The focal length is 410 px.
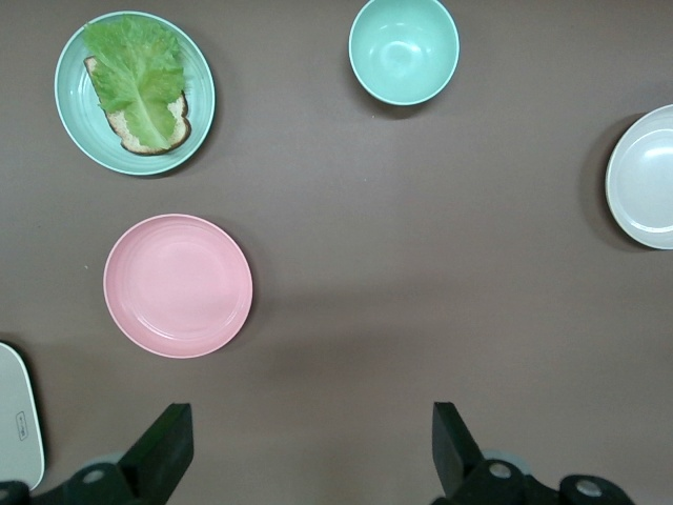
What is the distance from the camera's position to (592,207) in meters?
0.576

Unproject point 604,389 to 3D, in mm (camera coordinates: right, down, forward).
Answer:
(401, 201, 613)

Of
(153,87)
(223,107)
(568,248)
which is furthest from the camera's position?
(568,248)

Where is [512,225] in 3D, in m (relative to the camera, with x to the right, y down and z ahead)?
(0.245, -0.044, 0.575)

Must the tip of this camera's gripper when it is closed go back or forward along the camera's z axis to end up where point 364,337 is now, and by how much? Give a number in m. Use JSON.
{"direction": "forward", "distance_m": 0.426}

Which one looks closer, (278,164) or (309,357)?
(278,164)

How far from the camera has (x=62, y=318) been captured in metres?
0.573

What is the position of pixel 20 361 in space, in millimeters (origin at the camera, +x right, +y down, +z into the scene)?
(-446, 146, 565)

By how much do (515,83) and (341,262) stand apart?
34.1 centimetres

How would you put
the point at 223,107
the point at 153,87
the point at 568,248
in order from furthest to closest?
1. the point at 568,248
2. the point at 223,107
3. the point at 153,87

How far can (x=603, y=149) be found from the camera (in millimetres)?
565

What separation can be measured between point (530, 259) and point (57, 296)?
0.674m

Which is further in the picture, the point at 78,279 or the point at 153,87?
the point at 78,279

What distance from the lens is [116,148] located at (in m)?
0.532

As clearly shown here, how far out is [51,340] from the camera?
22.70 inches

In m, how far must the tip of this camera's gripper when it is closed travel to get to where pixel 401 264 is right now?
0.428

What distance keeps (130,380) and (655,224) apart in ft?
2.571

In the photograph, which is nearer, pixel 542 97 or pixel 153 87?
pixel 153 87

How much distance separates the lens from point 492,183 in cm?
56.6

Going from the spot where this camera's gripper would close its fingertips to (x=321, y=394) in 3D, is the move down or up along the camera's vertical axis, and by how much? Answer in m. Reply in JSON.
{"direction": "down", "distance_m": 0.139}

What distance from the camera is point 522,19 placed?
539mm

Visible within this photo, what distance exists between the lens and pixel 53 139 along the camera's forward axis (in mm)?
540

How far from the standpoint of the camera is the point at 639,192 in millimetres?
564

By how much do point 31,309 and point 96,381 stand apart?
0.443 ft

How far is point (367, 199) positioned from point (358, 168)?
4.3cm

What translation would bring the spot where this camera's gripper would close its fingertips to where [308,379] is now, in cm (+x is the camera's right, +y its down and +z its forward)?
(-3.5, 11.6, 43.1)

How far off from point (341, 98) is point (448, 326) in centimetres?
35.3
